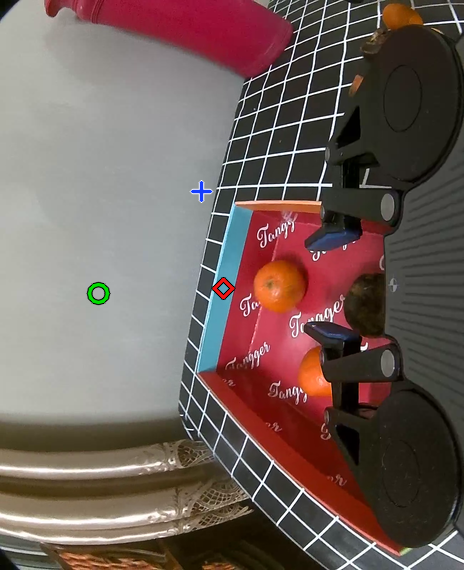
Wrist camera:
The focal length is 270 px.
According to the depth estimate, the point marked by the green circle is 35.8 cm from the camera.
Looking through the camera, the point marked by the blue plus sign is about 40.1 cm away.
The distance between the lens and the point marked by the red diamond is 24.4 cm.
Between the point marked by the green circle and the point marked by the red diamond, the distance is 23.2 cm.
